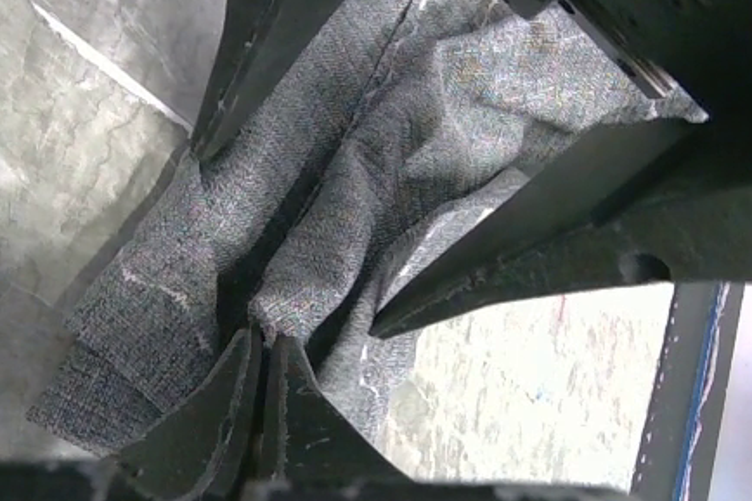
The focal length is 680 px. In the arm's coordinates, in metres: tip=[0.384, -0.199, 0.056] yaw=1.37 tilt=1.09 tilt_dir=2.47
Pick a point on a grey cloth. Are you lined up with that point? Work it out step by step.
Grey cloth: pixel (427, 101)
Where the gripper would land if lowered straight down: (170, 339)
Gap right in the picture ≈ 0.073 m
Gap up in the picture ≈ 0.073 m
Picture right, in the arm's axes = (cos(yaw), sin(yaw)) = (cos(1.37), sin(1.37)) = (0.199, 0.980)
Picture up, in the arm's axes = (-sin(yaw), cos(yaw)) = (-0.980, 0.199)
Move = gap right × picture right + gap up × picture up = 0.073 × (0.199, 0.980) + 0.073 × (-0.980, 0.199) = (-0.057, 0.086) m
Goal = tip + move = (0.384, -0.199) + (-0.057, 0.086) = (0.327, -0.113) m
Length of the move = √((-0.057)² + 0.086²) = 0.103 m
Lined up (within 0.02 m)? 0.103 ≥ 0.02, so no
